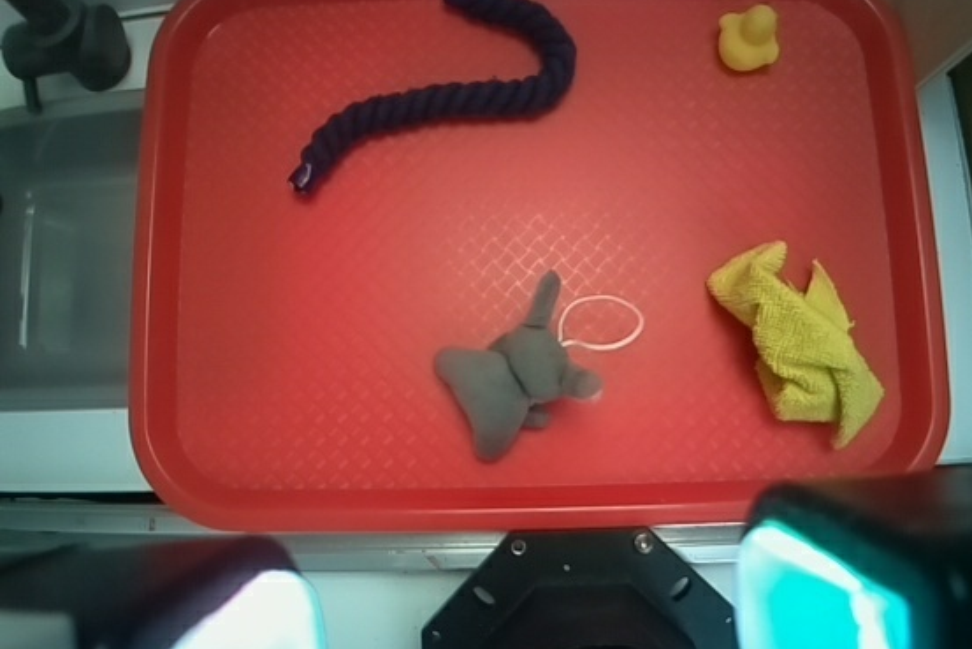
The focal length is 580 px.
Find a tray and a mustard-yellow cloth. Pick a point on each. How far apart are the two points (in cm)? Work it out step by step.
Tray: at (526, 496), depth: about 27.5 cm
Mustard-yellow cloth: at (798, 338), depth: about 26.7 cm
Gap in the image plane: about 14.7 cm
Depth gap = 27.5 - 26.7 = 0.8 cm
Distance = sqrt(gap in the image plane^2 + depth gap^2) = sqrt(14.7^2 + 0.8^2) = 14.7 cm
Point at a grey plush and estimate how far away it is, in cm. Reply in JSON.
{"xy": [515, 386], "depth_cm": 26.6}
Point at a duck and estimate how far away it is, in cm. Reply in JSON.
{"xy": [749, 37], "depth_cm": 28.6}
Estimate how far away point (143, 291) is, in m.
0.274
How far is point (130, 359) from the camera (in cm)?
27.0
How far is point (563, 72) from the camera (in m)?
0.287
